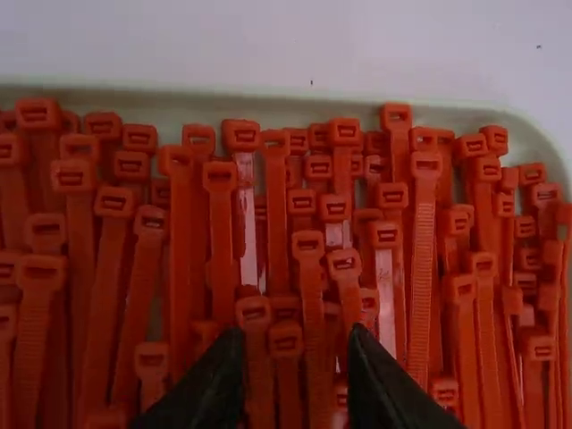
**Question:** The surface at (445, 133) — depth? (in mm)
**Answer:** 123 mm

**Question:** Tell me the distance from the viewpoint to the surface at (234, 60). (in mm)
**Answer:** 117 mm

**Question:** Does the surface at (503, 152) lie farther from the camera than the surface at (315, 391)? Write 1 for yes and 0 for no.
**Answer:** 1

**Question:** In the actual world, the surface at (54, 84) is how far from the surface at (445, 133)? (in mm)
**Answer:** 122 mm

